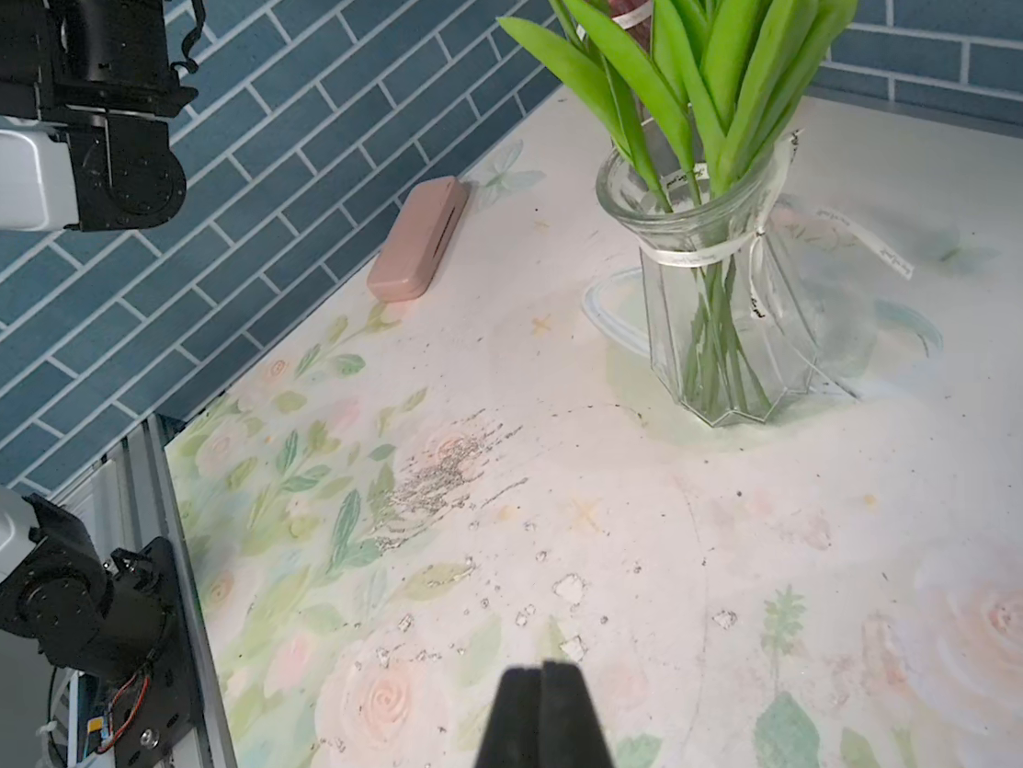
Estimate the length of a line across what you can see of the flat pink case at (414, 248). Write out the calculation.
True size: about 16.0 cm
Edge pixels: (388, 302), (450, 177)
Size in pixels = sqrt((450 - 388)^2 + (302 - 177)^2) = 140 px
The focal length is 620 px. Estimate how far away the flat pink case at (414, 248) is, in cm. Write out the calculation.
Distance = focal length * true size / size in pixels = 620 * 16.0 / 140 = 70.9 cm
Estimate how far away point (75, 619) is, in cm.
46.4
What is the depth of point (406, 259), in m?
0.673
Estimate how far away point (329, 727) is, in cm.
42.6
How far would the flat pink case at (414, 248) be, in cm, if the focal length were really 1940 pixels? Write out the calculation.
Distance = focal length * true size / size in pixels = 1940 * 16.0 / 140 = 221.7 cm
